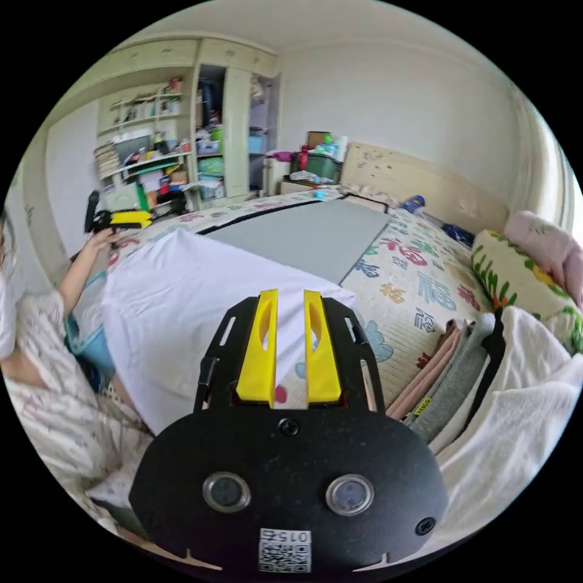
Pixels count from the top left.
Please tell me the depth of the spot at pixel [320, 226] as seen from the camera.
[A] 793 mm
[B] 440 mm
A
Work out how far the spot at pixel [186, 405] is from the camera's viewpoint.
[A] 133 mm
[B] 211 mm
B
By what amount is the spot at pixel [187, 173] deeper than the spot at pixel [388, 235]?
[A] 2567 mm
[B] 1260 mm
B
